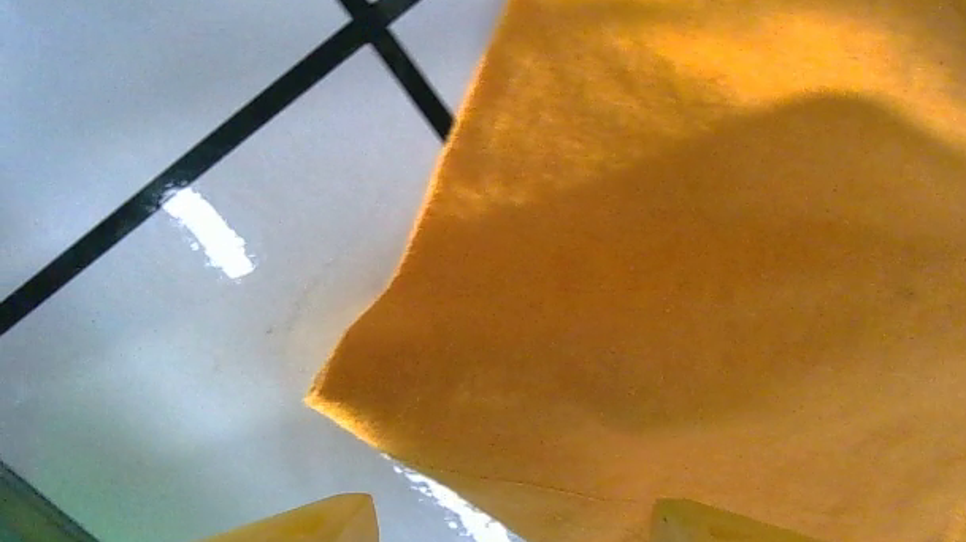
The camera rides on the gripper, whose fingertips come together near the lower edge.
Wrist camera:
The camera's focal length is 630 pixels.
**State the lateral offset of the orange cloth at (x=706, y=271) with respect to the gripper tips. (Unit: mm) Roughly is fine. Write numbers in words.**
thirty-four millimetres to the right

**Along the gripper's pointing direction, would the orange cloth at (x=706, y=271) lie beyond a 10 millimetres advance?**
yes

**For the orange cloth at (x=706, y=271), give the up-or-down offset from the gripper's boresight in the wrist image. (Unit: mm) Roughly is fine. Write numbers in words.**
twenty-seven millimetres up

